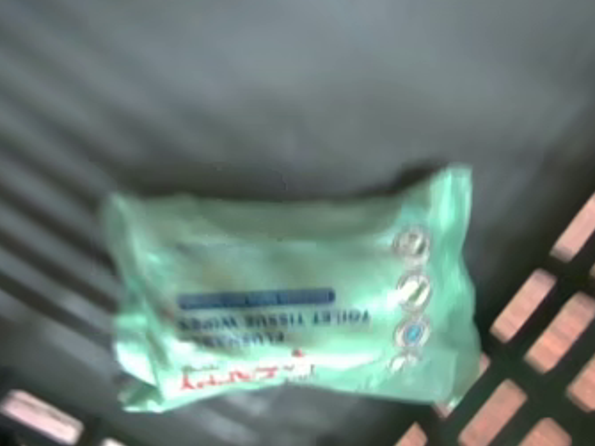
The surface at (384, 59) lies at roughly 8 inches from the camera.
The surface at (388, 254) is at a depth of 8 inches.
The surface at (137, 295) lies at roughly 7 inches from the camera.
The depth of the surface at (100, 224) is 8 inches.
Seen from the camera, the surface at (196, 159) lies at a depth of 8 inches.
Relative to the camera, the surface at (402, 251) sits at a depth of 8 inches.
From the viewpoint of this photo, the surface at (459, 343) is 8 inches away.
